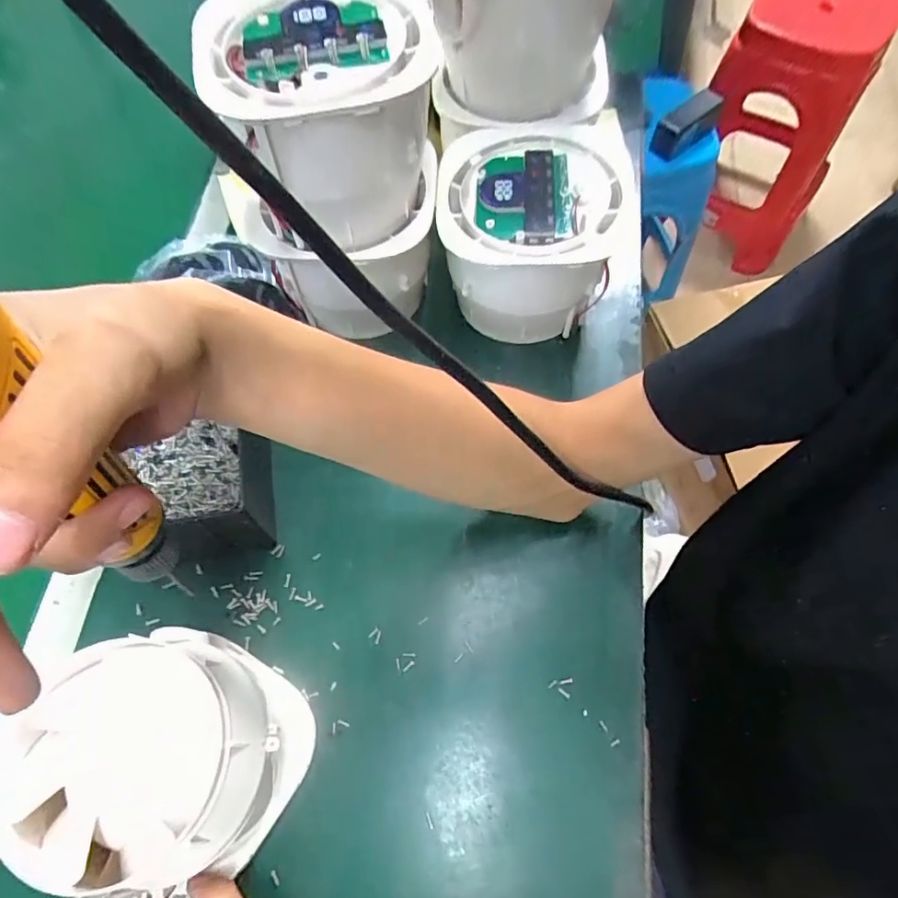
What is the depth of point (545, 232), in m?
0.37
